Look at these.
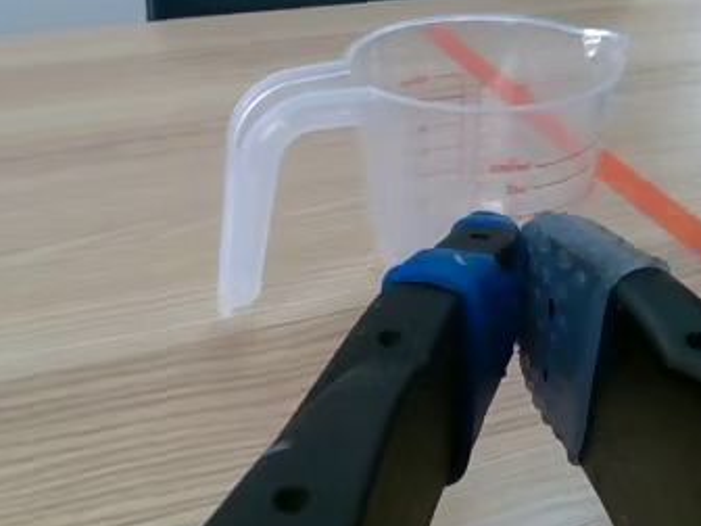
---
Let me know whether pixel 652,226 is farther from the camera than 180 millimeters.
Yep
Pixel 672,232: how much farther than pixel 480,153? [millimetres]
About 94 millimeters
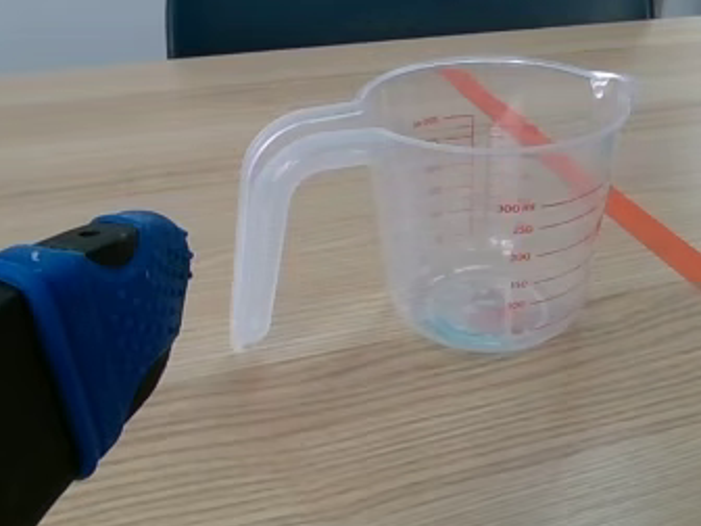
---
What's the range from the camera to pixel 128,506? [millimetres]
About 238 millimeters
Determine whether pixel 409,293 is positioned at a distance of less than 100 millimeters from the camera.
Nope
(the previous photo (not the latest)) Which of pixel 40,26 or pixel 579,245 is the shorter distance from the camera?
Pixel 579,245
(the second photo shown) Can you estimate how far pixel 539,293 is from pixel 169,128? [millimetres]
About 294 millimeters
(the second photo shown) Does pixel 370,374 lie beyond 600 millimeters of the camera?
Nope
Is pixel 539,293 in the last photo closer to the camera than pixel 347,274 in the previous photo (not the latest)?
Yep
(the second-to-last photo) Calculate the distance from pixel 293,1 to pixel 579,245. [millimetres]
About 619 millimeters
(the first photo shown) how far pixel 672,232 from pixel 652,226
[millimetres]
About 10 millimeters
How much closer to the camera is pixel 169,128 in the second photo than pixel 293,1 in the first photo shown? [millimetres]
185 millimeters
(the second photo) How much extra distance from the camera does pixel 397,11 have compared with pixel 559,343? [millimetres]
About 409 millimeters
